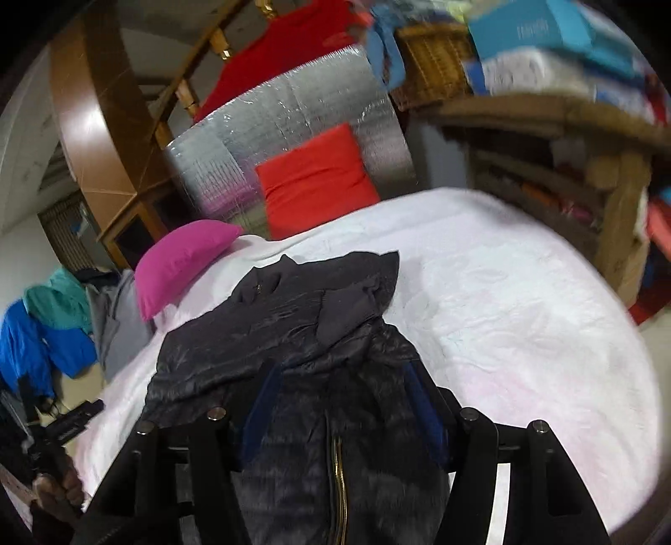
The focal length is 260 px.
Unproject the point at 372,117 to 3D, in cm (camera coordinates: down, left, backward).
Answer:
(-64.3, -11.8, -76.6)

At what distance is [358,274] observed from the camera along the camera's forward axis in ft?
1.25

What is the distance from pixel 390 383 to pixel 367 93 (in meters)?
0.93

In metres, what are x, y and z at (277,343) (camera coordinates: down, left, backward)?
(0.058, 0.075, -0.303)

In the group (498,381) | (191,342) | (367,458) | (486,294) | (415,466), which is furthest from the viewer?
(191,342)

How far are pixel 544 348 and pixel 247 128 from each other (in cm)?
108.7

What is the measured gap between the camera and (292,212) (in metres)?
0.81

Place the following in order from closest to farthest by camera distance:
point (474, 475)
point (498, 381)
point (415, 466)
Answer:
point (474, 475), point (415, 466), point (498, 381)

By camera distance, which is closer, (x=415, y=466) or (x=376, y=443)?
(x=415, y=466)

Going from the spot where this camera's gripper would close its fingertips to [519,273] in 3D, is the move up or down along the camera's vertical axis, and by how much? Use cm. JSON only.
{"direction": "up", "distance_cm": 6.7}

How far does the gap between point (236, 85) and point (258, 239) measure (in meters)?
0.66

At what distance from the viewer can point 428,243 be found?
1.410ft

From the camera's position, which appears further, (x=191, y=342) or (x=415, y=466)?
(x=191, y=342)

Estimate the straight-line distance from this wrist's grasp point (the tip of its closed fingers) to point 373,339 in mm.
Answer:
150

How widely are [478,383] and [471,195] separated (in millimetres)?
485

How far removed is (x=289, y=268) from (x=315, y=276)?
0.330 ft

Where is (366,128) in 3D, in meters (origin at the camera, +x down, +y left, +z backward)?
(-0.611, -0.099, -0.801)

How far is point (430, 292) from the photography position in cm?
33.9

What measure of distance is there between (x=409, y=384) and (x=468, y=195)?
0.58 meters

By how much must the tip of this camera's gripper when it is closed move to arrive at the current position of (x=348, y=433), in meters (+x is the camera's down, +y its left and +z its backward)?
(0.088, -0.006, -0.079)

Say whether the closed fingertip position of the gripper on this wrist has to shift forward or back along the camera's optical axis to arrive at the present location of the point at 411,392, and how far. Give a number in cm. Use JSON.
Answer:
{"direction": "back", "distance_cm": 3.1}

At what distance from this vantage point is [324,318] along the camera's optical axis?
0.30m

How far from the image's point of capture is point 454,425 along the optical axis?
0.07m

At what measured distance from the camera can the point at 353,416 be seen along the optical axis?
0.22m

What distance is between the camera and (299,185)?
813 millimetres

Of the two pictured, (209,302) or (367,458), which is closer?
(367,458)

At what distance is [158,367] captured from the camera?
1.281 feet
